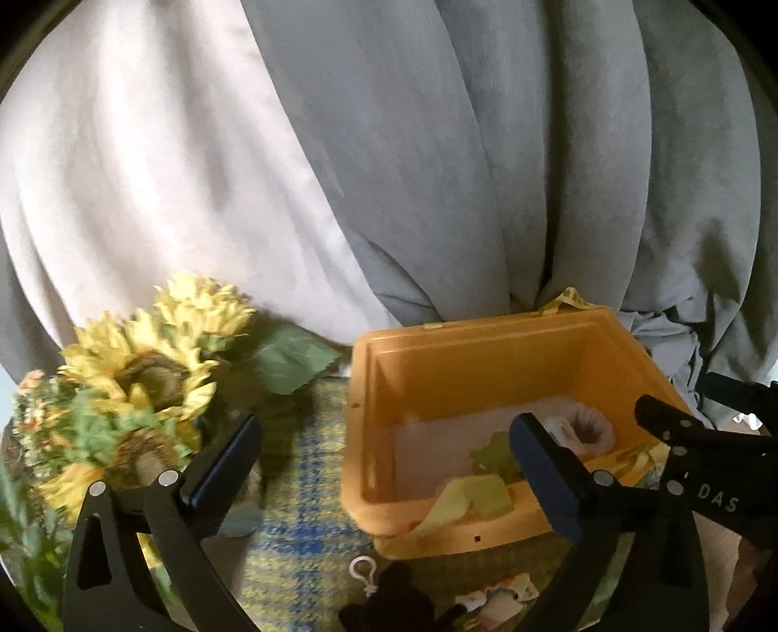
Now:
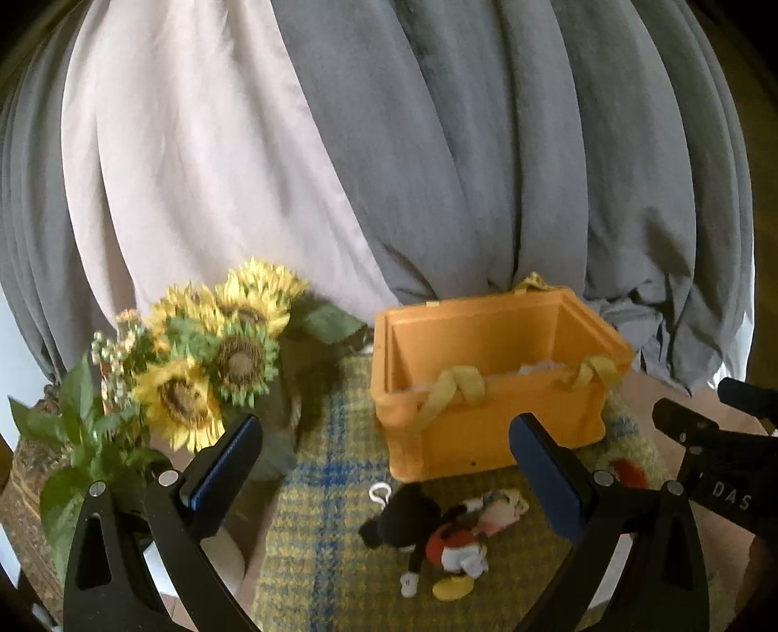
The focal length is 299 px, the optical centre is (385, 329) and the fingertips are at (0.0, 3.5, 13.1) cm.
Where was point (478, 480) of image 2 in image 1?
[482, 562]
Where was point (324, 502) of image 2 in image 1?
[298, 574]
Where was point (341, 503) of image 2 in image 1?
[317, 577]
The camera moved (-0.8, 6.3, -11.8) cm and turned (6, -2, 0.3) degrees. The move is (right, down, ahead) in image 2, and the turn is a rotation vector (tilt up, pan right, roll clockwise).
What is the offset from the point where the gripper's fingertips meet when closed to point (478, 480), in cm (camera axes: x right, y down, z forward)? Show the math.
Match in image 1: (482, 562)
Lens distortion: too large to triangulate
Estimated depth: about 31.0 cm
Right of the camera: about 11.0 cm
Down from the camera: about 17.8 cm
From the fingertips = (right, down, depth) - fingertips = (11.0, 17.8, 31.0) - (0.0, 3.5, 13.1) = (11.0, 14.3, 17.9) cm
Is that point where the fingertips would close? no
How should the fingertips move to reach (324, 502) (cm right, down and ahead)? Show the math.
Match in image 1: (298, 574)
Lens distortion: too large to triangulate
Estimated depth: about 31.4 cm
Right of the camera: about -7.4 cm
Down from the camera: about 21.1 cm
From the fingertips = (right, down, depth) - fingertips = (-7.4, 21.1, 31.4) - (0.0, 3.5, 13.1) = (-7.4, 17.6, 18.3) cm
Is that point where the fingertips would close? no
